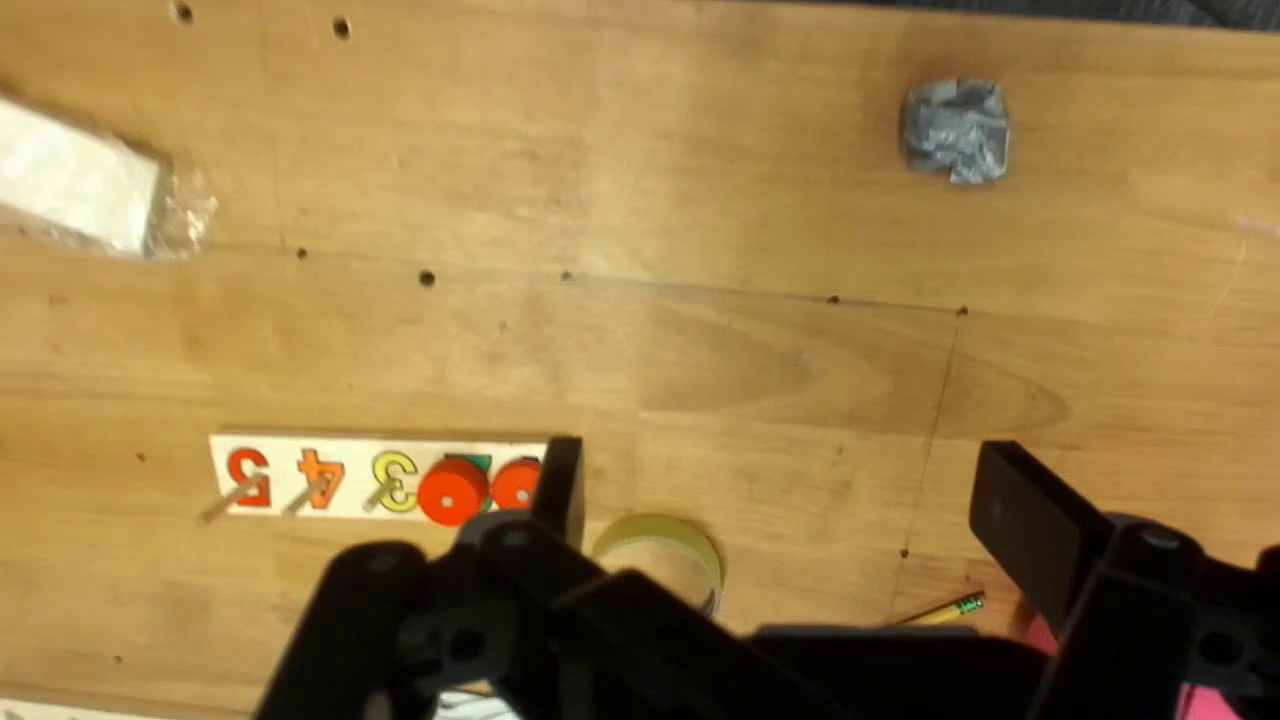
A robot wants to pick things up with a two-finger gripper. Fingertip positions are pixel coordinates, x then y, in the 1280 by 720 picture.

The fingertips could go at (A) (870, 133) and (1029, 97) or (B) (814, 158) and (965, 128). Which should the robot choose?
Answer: A

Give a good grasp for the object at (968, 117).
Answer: [[873, 139], [1027, 114]]

